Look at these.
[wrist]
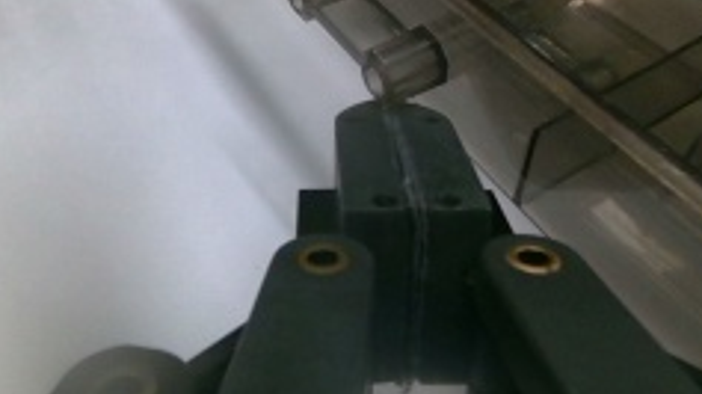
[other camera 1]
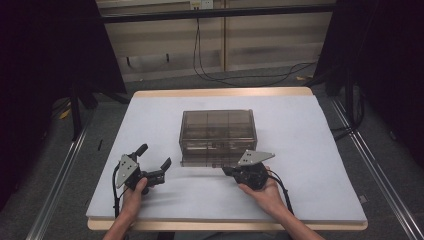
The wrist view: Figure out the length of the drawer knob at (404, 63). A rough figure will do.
13 millimetres.
